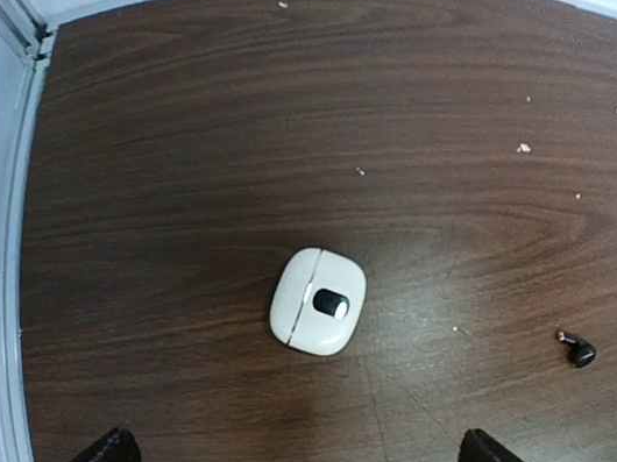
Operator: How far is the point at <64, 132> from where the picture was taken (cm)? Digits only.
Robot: 24.2
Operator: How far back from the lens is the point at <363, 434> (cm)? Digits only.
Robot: 19.7
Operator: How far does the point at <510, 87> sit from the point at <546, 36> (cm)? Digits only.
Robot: 9.7
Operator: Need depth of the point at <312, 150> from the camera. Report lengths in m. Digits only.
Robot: 0.243
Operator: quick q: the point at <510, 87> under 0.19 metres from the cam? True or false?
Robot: False.
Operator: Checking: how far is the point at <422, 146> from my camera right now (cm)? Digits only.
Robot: 24.8
